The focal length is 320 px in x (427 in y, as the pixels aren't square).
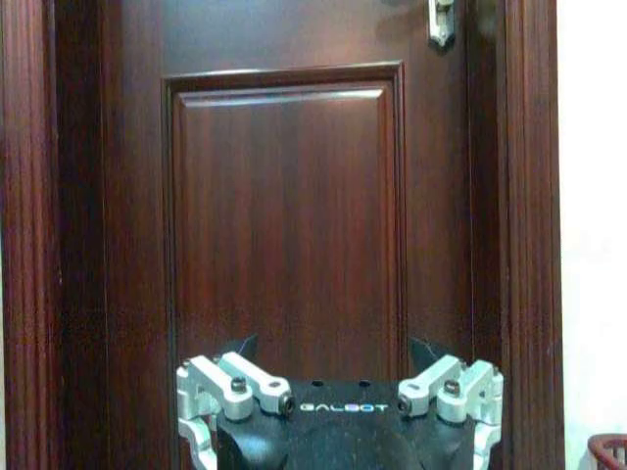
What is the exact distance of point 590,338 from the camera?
0.473 m

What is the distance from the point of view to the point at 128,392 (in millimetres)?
596

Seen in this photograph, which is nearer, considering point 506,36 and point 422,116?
point 506,36

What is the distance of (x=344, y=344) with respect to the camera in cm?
58.9

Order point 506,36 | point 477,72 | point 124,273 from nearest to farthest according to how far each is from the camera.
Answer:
point 506,36 → point 477,72 → point 124,273

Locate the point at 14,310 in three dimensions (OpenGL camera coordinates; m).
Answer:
(-0.467, -0.085, -0.483)

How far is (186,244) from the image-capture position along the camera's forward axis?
1.956 feet

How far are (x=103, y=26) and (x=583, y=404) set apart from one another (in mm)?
950

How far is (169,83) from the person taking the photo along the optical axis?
0.597m

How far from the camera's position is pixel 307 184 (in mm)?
591

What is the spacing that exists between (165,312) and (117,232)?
14.6 centimetres

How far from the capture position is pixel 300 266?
0.591 meters

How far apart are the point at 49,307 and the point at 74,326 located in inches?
2.07

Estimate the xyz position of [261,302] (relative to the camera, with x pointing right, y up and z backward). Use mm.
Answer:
(-108, -90, -593)

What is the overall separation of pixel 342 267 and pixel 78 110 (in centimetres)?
50.6

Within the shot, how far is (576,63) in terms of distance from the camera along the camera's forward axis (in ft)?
1.568

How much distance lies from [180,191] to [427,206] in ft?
1.510

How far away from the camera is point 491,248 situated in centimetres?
49.9

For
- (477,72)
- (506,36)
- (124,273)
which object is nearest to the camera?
(506,36)

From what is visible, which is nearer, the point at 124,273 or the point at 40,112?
the point at 40,112

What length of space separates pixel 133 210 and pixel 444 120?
1.942ft

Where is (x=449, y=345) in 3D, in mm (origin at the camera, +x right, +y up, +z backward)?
(236, -146, -572)
